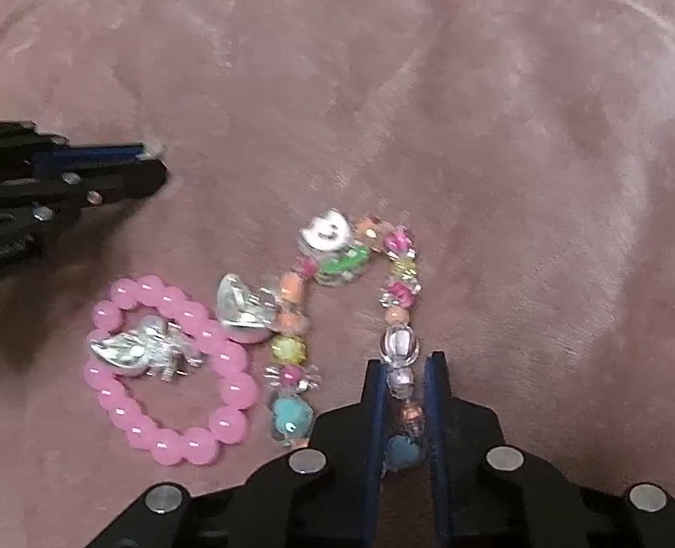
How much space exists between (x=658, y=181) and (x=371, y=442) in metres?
0.13

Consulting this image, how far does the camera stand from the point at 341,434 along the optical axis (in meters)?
0.09

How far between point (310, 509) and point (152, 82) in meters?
0.24

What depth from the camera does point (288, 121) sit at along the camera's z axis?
192 millimetres

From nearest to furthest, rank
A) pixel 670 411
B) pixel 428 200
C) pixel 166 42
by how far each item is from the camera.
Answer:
pixel 670 411
pixel 428 200
pixel 166 42

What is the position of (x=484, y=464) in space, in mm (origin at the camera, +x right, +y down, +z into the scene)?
(26, 35, 76)

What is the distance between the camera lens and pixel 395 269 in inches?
5.78

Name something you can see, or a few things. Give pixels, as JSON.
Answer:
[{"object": "multicoloured beaded bracelet", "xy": [333, 264]}]

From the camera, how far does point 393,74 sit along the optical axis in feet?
0.62

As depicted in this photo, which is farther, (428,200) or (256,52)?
(256,52)

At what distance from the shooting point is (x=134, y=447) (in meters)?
0.14

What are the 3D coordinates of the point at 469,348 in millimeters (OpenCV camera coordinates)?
(38, 22, 129)

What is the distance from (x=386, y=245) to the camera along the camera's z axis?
15.2 centimetres

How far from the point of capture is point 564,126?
0.498 feet

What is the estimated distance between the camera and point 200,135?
203 millimetres

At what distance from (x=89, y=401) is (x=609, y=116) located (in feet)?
0.74

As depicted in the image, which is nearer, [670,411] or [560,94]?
[670,411]

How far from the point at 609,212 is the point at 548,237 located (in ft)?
0.08
